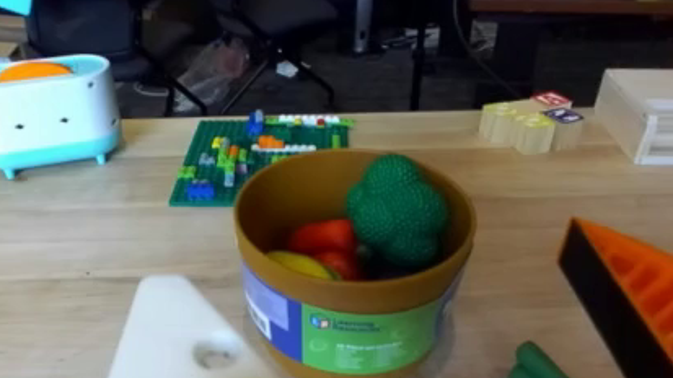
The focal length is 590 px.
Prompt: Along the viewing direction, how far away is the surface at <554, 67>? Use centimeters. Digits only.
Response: 312.9

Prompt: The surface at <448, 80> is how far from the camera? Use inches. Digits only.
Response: 120.2

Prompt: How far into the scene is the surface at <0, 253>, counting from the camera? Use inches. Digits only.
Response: 18.1

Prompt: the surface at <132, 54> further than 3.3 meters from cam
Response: Nope.

